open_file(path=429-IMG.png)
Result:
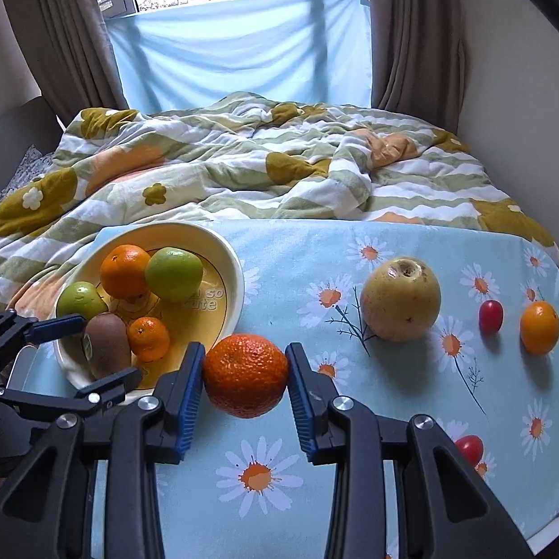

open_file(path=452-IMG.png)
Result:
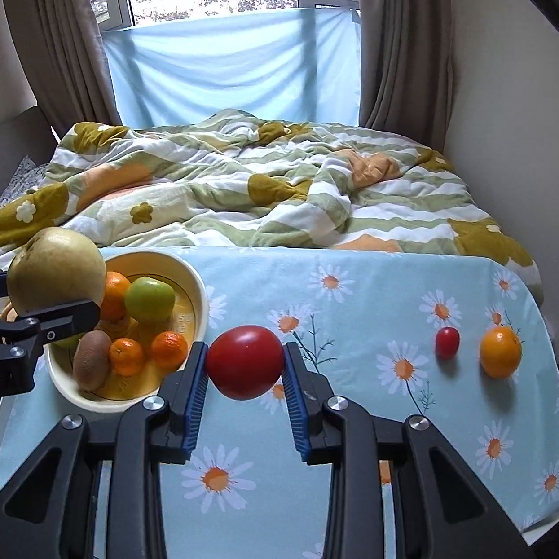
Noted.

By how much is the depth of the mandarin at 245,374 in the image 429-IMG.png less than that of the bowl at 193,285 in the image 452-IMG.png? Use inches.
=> 7.7 inches.
